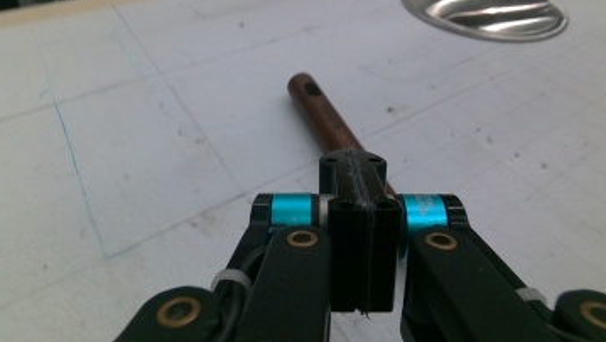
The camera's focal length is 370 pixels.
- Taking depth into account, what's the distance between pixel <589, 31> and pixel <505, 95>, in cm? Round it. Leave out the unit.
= 15
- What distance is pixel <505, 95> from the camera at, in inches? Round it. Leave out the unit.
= 9
